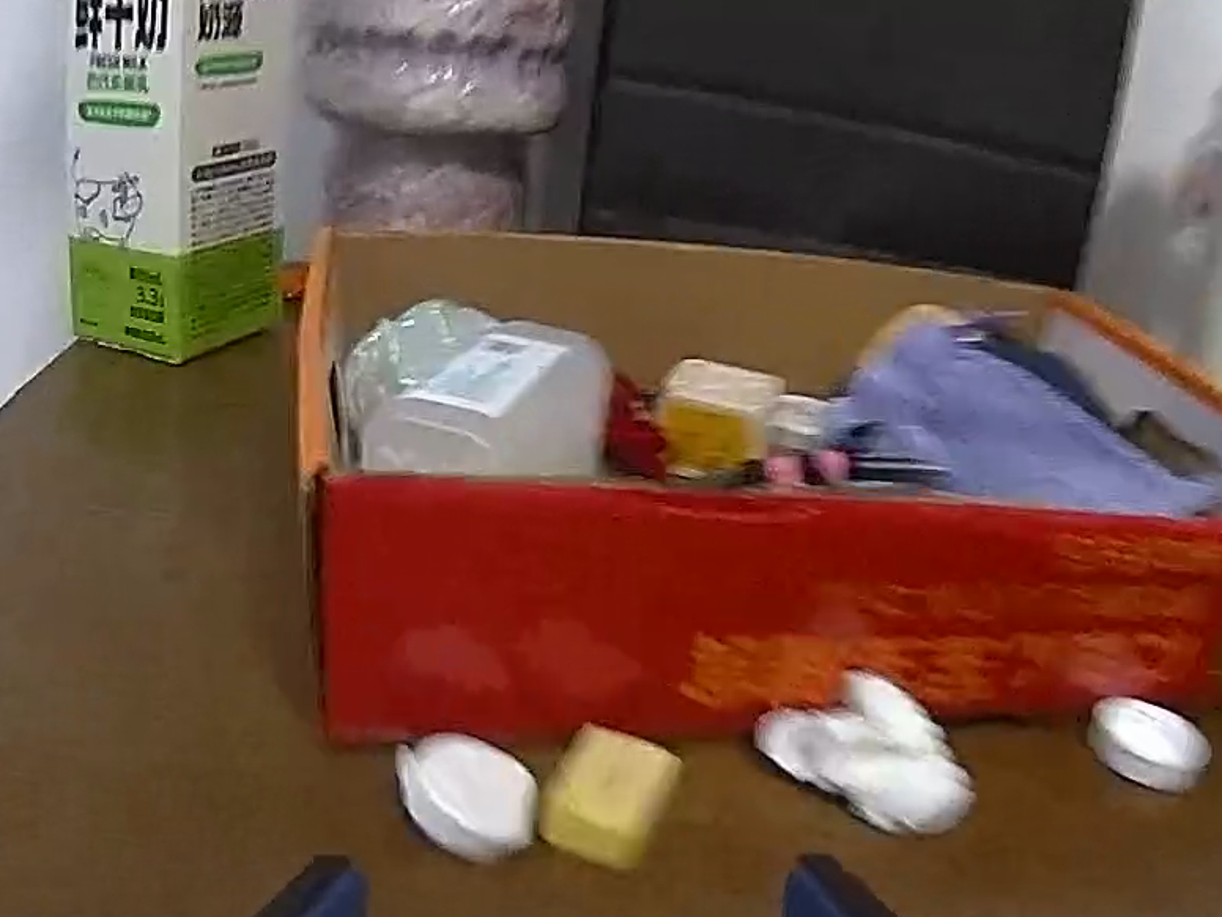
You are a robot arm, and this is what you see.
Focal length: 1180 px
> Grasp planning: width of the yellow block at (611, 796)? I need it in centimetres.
Somewhere near 2.6 cm.
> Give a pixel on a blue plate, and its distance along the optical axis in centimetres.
I can't spot any blue plate.
